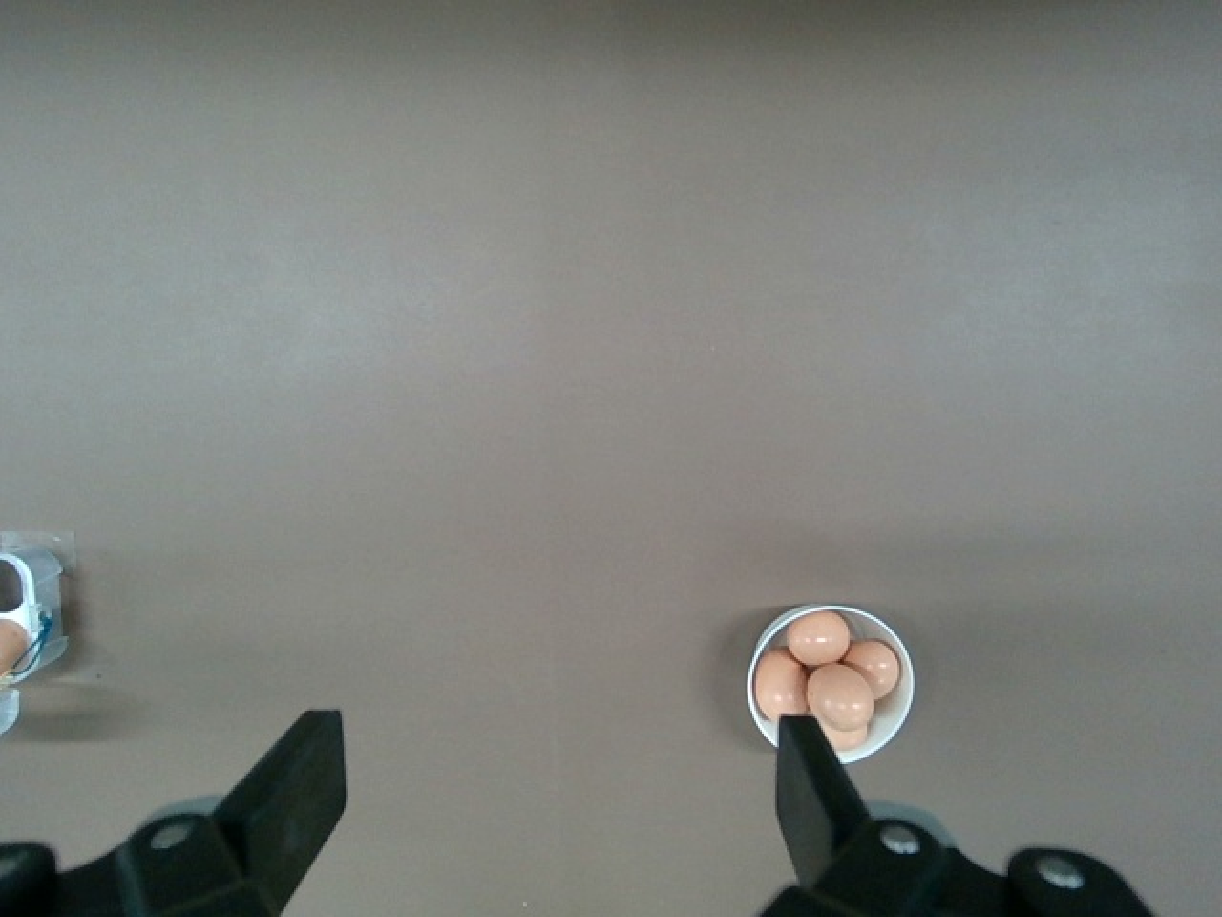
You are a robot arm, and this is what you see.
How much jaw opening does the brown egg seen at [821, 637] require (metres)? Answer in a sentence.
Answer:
The width across the brown egg seen at [821, 637] works out to 0.04m.
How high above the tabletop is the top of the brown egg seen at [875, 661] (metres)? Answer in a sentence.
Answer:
Measured up from the tabletop, the highest point of the brown egg seen at [875, 661] is at 0.05m.
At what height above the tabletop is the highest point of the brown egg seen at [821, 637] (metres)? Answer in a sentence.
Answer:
The top of the brown egg seen at [821, 637] is 0.04m above the tabletop.
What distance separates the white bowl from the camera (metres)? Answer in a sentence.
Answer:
By my estimate, the white bowl is 0.53m from the camera.
